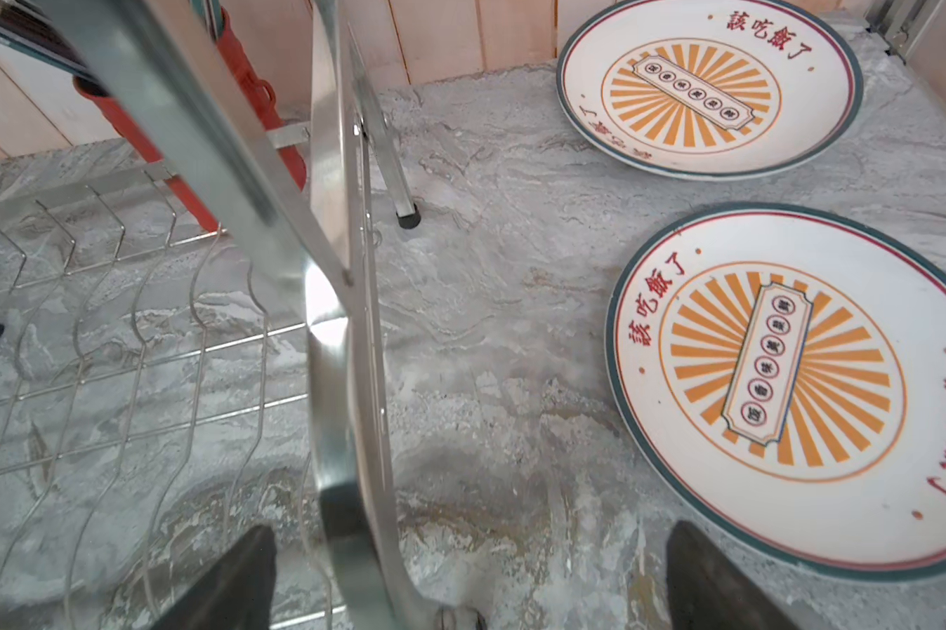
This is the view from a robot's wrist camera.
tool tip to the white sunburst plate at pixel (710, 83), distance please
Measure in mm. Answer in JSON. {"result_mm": 374}
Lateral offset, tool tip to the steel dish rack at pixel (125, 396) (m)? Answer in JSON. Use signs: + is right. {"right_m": -0.213}
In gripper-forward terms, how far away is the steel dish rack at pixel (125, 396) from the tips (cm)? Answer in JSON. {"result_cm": 17.5}
